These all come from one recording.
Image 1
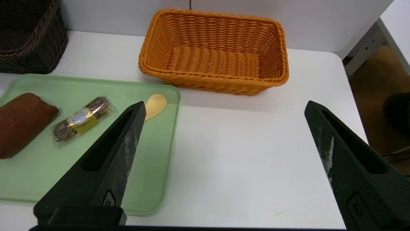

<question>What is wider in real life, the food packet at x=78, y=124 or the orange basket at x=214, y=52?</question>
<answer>orange basket</answer>
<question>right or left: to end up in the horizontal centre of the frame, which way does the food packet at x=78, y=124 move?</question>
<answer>right</answer>
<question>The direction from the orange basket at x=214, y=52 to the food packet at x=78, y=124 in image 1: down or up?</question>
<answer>down</answer>
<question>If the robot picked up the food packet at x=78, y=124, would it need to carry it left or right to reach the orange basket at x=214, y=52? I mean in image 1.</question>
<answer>right</answer>
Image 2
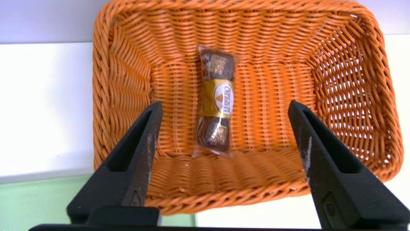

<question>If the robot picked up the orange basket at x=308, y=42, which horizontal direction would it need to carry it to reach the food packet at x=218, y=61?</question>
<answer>left</answer>
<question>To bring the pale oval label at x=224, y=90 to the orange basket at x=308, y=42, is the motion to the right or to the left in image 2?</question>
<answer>right</answer>
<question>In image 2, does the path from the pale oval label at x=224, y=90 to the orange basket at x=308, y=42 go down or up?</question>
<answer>up</answer>
